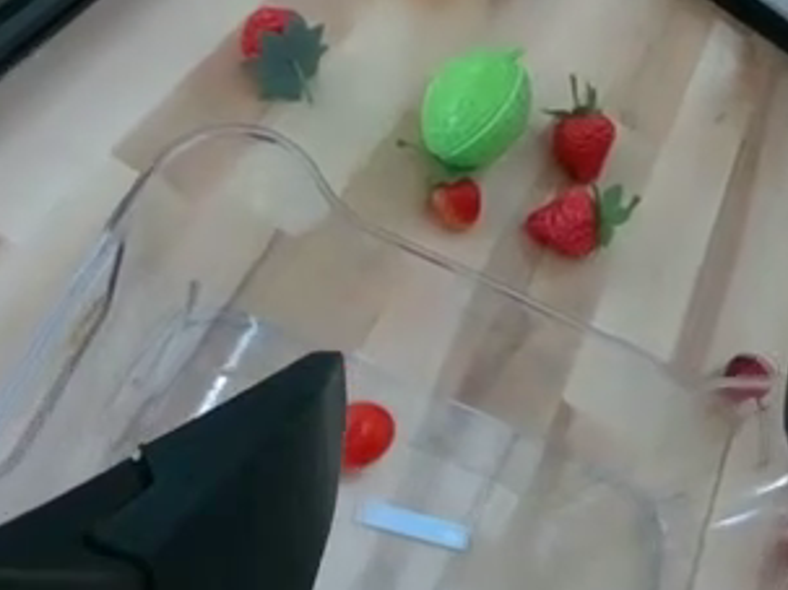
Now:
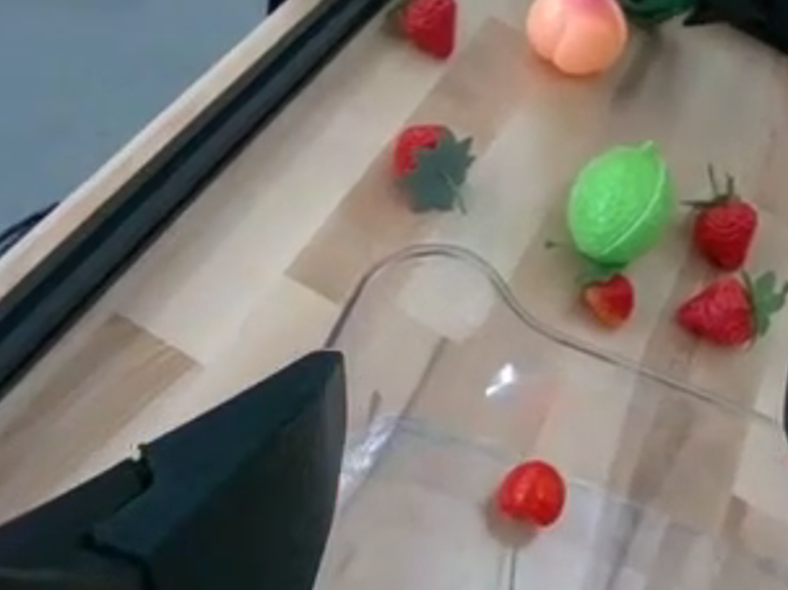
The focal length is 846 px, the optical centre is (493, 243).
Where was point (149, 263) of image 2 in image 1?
out of view
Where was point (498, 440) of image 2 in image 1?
[324, 336]
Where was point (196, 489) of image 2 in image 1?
on the gripper
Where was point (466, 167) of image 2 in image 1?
[318, 56]
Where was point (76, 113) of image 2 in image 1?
out of view
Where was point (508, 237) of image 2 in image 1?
[358, 132]
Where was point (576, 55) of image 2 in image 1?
out of view
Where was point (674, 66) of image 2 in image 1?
out of view
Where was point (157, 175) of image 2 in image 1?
out of view
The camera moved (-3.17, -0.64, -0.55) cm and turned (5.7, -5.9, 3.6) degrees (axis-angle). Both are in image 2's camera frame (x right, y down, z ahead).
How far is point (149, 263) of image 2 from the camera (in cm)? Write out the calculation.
In image 1: out of view, so can't triangulate
Depth by eye: about 35.5 cm
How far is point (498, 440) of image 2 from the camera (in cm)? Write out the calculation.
In image 1: (324, 336)
Lens distortion: small
Without the rotation = (324, 336) rotated by (-5.7, 5.9, -3.6) degrees = (420, 428)
Disparity in x = 420 - 498 = -78 px
Pixels from centre = 420 - 493 = -73 px
Depth = (focal length * move right - pixels from centre * move ahead) / disparity = (846 * (-3.17) - (-73) * (-0.55)) / (-78) = (-2681.82 - 40.15) / (-78) = -2721.97 / (-78) = 34.9 cm
